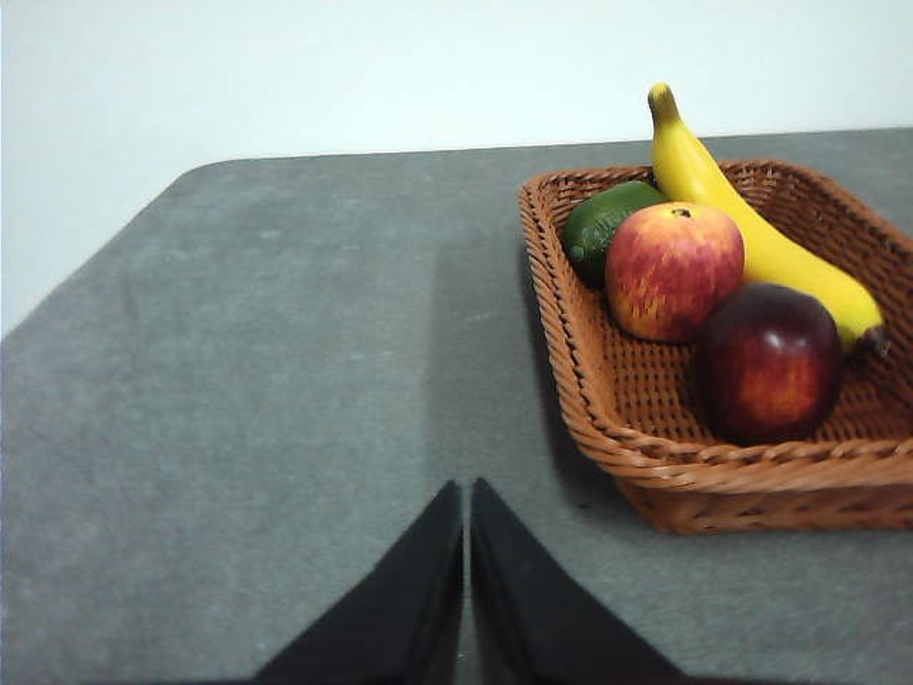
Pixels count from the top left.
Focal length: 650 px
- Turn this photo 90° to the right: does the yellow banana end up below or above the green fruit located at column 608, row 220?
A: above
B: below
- B
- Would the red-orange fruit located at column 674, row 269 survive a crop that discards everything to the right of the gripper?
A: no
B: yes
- A
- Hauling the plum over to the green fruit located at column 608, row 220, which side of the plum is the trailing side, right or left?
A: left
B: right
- B
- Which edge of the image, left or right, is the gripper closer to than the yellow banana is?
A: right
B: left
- B
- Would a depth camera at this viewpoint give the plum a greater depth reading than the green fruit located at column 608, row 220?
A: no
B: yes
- A
